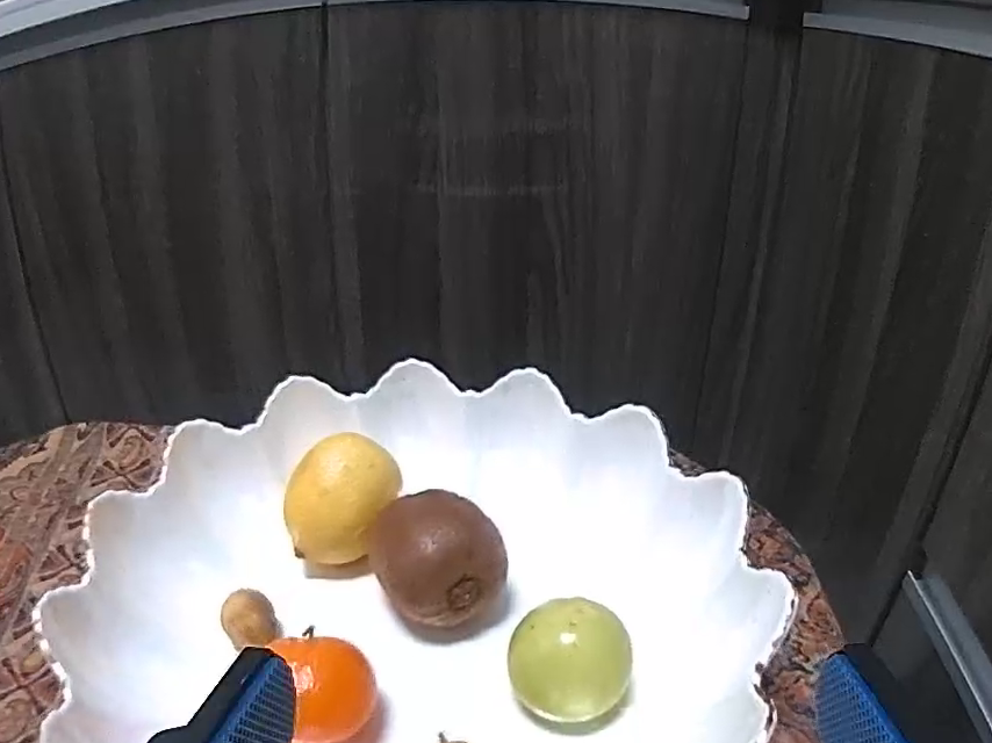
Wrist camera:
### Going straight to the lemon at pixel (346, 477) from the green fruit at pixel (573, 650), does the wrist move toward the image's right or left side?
Left

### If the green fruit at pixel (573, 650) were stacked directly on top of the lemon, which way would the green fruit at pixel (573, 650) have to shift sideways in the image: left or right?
Left

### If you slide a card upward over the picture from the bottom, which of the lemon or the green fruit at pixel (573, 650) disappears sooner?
The green fruit

